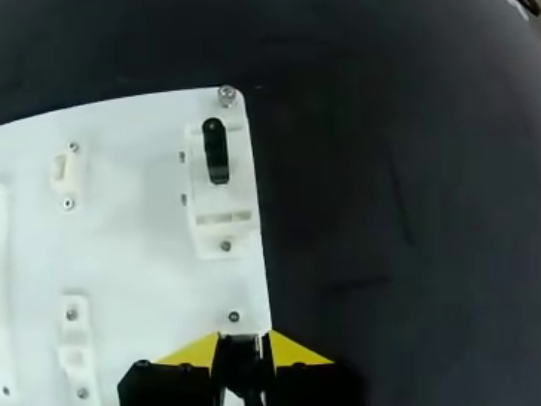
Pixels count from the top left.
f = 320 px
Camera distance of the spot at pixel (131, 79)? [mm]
166
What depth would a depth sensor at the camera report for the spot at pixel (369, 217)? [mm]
158
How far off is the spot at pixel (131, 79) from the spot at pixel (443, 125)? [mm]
200
